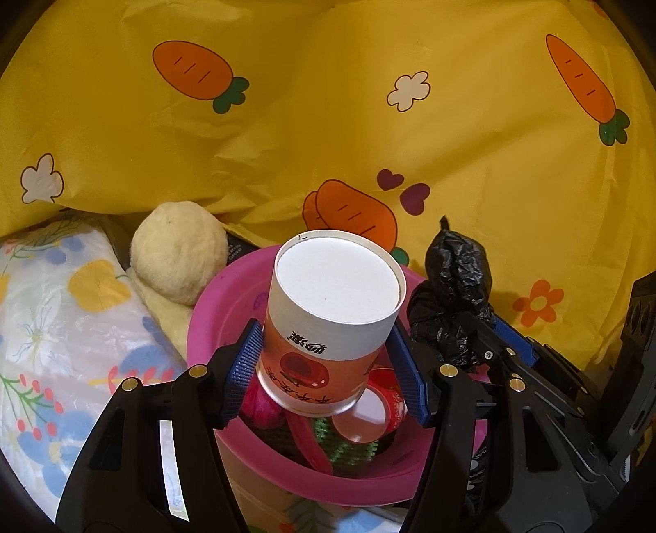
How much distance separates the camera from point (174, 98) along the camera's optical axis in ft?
0.827

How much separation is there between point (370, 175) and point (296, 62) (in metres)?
0.234

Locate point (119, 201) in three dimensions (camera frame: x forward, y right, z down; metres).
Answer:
(0.245, -0.278, -0.082)

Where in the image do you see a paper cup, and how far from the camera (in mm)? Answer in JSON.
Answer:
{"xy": [328, 324], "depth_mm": 80}

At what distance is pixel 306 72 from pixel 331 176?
189mm

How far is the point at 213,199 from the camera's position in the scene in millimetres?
417

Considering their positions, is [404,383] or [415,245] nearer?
[404,383]

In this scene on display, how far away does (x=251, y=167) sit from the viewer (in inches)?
15.93

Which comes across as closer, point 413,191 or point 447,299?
point 447,299

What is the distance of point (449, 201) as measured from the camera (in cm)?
30.6

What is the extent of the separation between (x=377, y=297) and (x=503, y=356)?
87 mm

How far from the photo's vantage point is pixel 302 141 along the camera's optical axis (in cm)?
37.5

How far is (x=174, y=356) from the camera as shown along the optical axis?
182 mm

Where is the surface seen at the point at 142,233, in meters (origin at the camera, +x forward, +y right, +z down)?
(0.252, -0.230, -0.035)

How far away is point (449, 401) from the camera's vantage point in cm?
5.7

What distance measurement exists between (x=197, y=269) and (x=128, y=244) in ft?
0.471

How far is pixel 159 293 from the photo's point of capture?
0.268 meters

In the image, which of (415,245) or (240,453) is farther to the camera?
(415,245)
